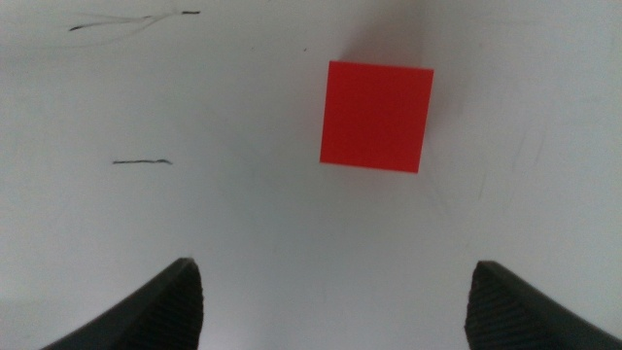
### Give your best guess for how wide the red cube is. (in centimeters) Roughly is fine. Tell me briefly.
I'd estimate 5cm.

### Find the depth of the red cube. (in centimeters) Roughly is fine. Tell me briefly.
That's 20cm.

